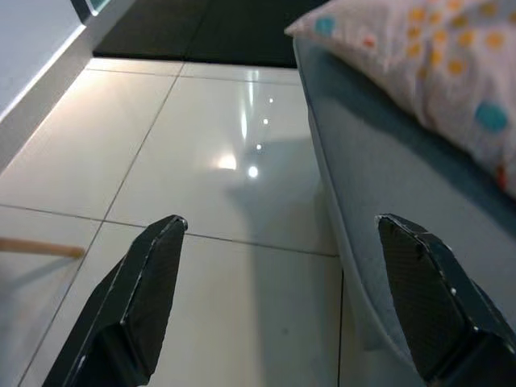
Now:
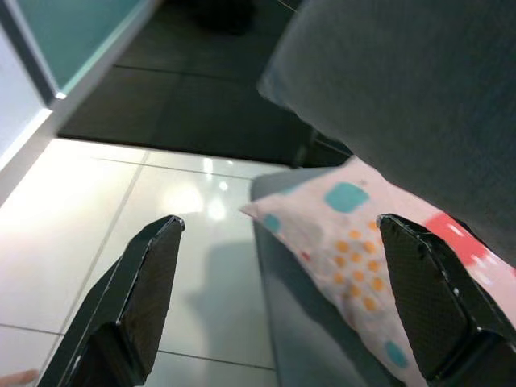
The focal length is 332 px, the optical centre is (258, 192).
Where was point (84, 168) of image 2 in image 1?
[121, 80]
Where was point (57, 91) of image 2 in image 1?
[91, 9]
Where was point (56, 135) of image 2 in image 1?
[93, 54]
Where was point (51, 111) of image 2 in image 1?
[85, 27]
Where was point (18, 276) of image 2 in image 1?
[64, 172]
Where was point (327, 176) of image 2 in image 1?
out of view
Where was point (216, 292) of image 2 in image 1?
[258, 185]
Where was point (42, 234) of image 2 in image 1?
[84, 136]
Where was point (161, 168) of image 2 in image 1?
[198, 78]
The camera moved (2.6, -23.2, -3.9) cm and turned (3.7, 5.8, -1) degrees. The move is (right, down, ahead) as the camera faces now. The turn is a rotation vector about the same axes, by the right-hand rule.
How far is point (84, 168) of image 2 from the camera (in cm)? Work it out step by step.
Match in image 1: (121, 80)
Lens distortion: small
Corrected for the turn = (121, 80) rotated by (-3.7, -5.8, 1) degrees = (85, 96)
Disparity in y = 96 - 168 = -72 px
Pixels from centre = 96 - 192 = -96 px
Depth = (focal length * move down - pixels from centre * move ahead) / disparity = (332 * (-23.2) - (-96) * (-3.9)) / (-72) = (-7702.4 - 374.4) / (-72) = -8076.8 / (-72) = 112.2 cm
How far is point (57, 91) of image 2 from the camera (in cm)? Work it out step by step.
Match in image 1: (91, 9)
Lens distortion: small
Corrected for the turn = (91, 9) rotated by (-3.7, -5.8, 1) degrees = (56, 23)
Disparity in y = 23 - 91 = -68 px
Pixels from centre = 23 - 192 = -169 px
Depth = (focal length * move down - pixels from centre * move ahead) / disparity = (332 * (-23.2) - (-169) * (-3.9)) / (-68) = (-7702.4 - 659.1) / (-68) = -8361.5 / (-68) = 123.0 cm
